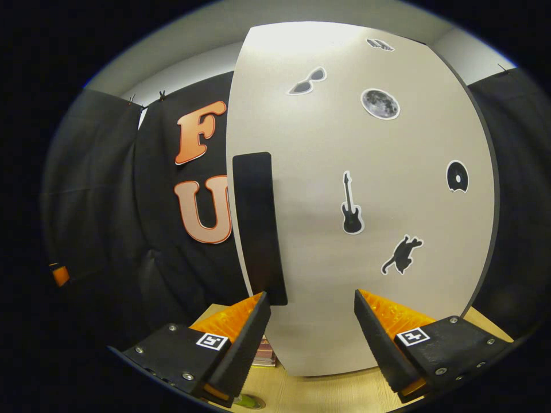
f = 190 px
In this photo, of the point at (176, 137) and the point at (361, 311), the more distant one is the point at (176, 137).
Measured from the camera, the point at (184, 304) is 75 cm away.
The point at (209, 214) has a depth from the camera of 83 cm.
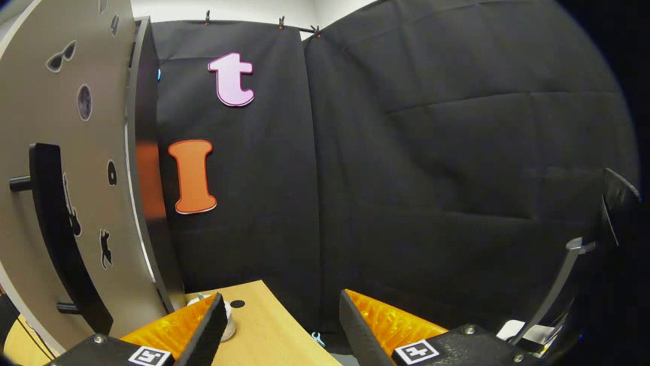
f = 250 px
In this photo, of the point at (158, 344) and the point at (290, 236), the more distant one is the point at (290, 236).
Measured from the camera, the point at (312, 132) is 120 cm away.
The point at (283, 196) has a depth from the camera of 113 cm.
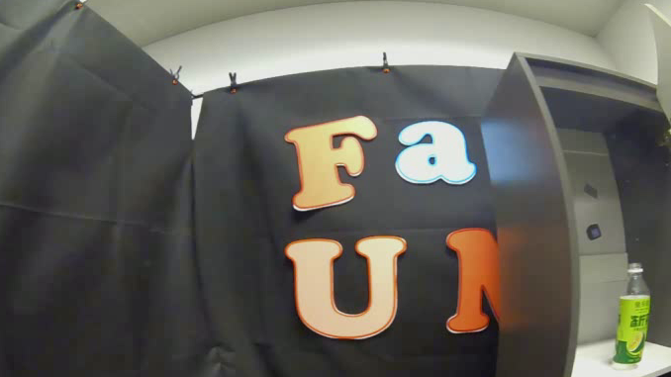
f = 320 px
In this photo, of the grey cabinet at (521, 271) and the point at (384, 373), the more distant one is the point at (384, 373).
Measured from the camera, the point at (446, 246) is 84 cm away.
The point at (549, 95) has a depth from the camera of 52 cm.
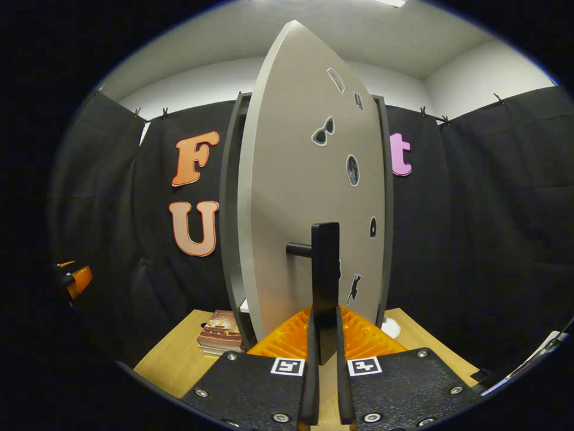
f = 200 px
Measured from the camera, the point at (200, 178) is 99 cm away.
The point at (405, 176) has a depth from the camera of 94 cm.
